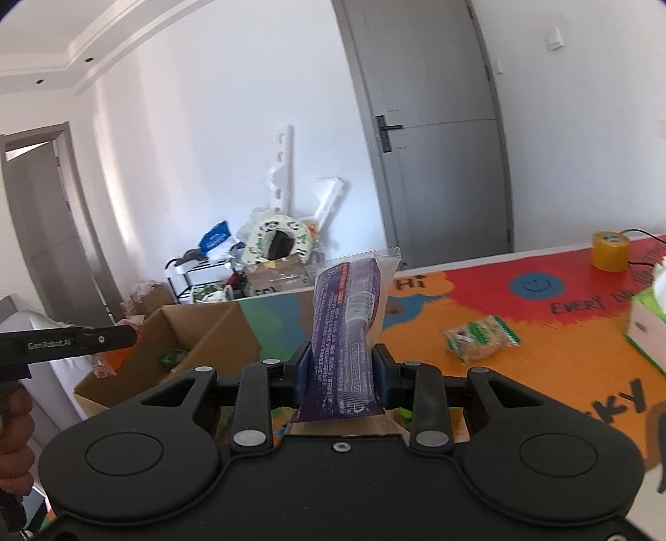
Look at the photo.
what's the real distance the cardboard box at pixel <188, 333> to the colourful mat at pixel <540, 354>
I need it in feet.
1.5 feet
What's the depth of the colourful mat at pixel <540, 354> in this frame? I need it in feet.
1.0 feet
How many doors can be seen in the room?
There are two doors in view.
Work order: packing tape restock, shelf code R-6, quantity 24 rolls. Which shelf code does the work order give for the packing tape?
R-6
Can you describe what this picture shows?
A black gripper holds a purple packet in front of a table with a colourful covering, in a white-walled room with grey doors.
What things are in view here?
Gripper, purple packet, cardboard box, tape roll, colourful table covering, doors
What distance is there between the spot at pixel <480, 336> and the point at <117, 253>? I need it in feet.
9.8 feet
